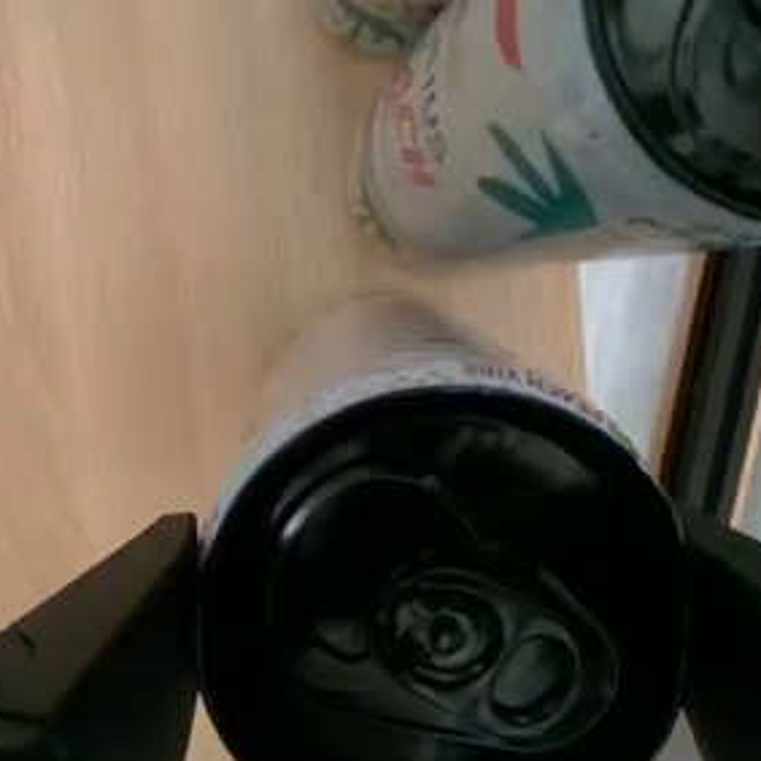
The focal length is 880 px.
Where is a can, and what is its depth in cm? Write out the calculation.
Location: (441, 608)
Edge pixels: (228, 484), (664, 737)
Size in the image = √((664 - 228)² + (737 - 484)²) = 504 px
Actual size ≈ 5.5 cm
Distance = focal length · actual size / size in the image = 880 · 5.5 / 504 = 9.6 cm
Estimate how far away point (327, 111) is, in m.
0.241
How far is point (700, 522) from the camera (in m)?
0.102
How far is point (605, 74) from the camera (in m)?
0.098
